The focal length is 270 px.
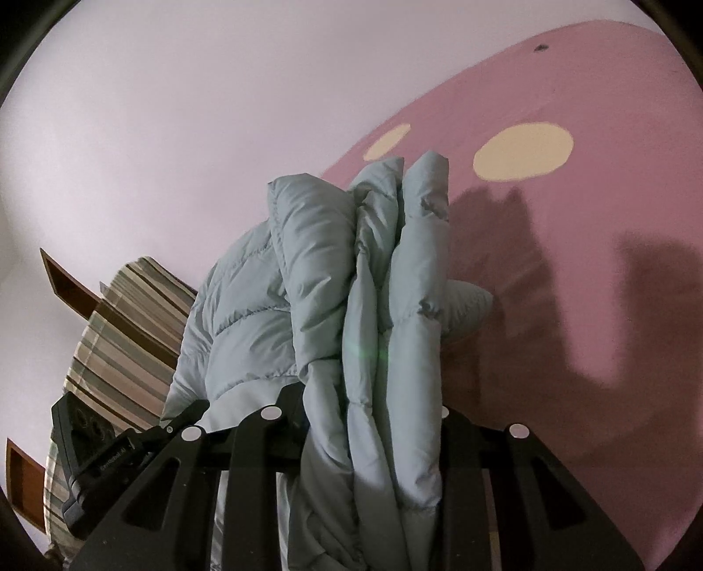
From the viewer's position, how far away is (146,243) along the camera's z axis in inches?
37.26

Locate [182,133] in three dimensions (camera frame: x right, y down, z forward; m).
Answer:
(-0.502, -0.473, 0.570)

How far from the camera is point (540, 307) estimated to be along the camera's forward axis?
121mm

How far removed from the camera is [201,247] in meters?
0.950

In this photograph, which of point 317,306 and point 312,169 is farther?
point 312,169

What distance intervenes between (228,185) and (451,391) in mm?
838

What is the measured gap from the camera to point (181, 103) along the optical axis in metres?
0.493

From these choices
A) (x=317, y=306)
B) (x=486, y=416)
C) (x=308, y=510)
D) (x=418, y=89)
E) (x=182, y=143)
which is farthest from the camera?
(x=182, y=143)

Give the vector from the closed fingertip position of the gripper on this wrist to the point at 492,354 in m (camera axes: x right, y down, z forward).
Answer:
(0.073, -0.005, 0.001)

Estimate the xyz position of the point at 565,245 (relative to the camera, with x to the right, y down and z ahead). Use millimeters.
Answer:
(125, -29, 123)

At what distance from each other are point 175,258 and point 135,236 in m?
0.239

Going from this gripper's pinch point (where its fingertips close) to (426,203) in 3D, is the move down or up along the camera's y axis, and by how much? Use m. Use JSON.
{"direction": "up", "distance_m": 0.072}

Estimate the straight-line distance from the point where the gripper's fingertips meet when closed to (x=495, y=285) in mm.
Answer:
98

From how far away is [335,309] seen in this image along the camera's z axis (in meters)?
0.090

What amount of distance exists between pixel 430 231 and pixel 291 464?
3.45 inches

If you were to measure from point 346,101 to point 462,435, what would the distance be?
670mm

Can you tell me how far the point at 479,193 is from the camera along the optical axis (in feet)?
0.662

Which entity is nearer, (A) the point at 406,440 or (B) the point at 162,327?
(A) the point at 406,440

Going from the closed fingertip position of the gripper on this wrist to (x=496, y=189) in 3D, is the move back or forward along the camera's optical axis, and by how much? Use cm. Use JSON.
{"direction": "forward", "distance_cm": 5.9}

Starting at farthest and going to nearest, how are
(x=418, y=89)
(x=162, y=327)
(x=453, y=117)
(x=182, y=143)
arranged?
(x=162, y=327) > (x=182, y=143) > (x=418, y=89) > (x=453, y=117)

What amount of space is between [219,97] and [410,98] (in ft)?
1.587

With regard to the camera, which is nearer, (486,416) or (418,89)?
(486,416)

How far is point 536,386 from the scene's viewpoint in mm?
103

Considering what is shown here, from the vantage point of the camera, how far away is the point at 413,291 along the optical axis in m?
0.083

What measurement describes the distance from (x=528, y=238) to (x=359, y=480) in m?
0.165

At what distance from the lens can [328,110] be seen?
1.784 ft

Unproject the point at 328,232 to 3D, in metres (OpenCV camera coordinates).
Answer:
(-0.010, -0.024, 0.101)
